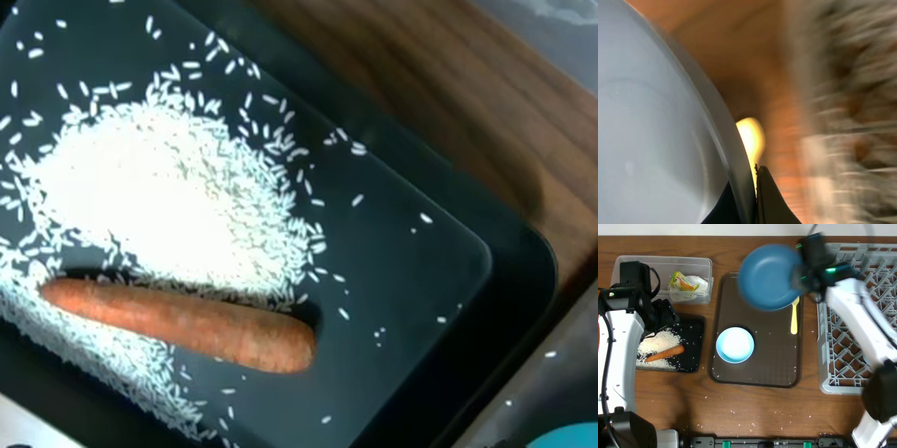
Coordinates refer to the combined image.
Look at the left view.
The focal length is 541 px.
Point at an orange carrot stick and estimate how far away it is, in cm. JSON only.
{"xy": [179, 319], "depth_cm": 24.1}
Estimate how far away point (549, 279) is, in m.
0.220
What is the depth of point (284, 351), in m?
0.239
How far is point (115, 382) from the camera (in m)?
0.267
